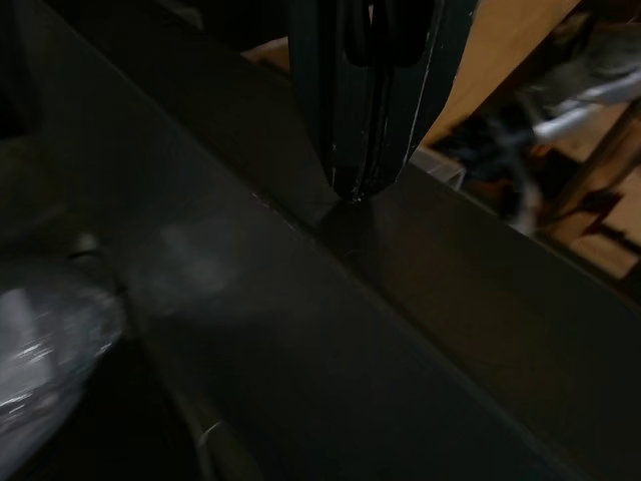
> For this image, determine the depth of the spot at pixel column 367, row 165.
0.09 m
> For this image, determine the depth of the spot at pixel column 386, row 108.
0.07 m
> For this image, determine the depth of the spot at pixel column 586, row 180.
0.84 m
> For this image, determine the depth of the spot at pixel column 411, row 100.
0.07 m
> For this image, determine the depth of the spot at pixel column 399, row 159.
0.08 m
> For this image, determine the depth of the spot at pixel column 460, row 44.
0.06 m
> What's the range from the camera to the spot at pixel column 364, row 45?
0.06 m
